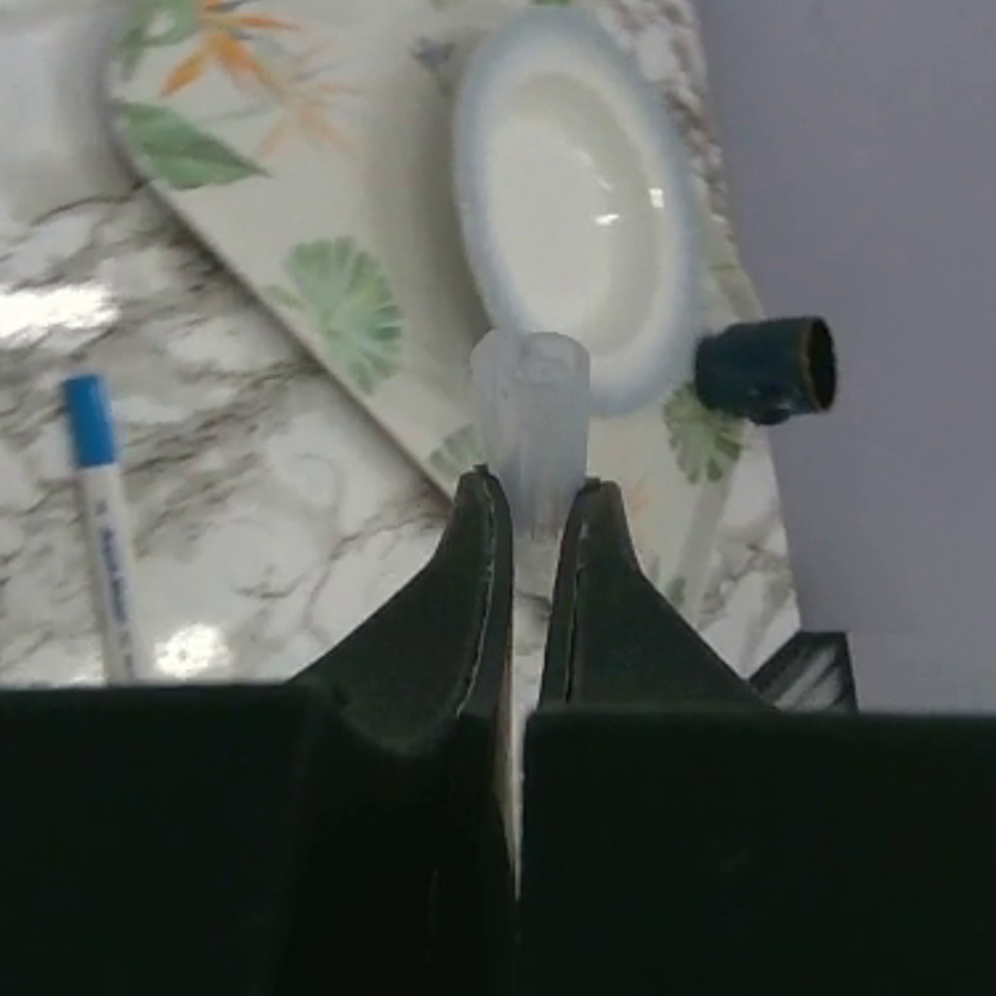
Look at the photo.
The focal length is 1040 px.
Prompt: How much is the width of the dark cup at [768, 370]? Tell me briefly.
Response: About 9.3 cm, judging by the image.

Prompt: Work out how far the white pen at [86, 391] is from the camera's viewpoint. Answer in a sentence.
Response: That's 34.1 cm.

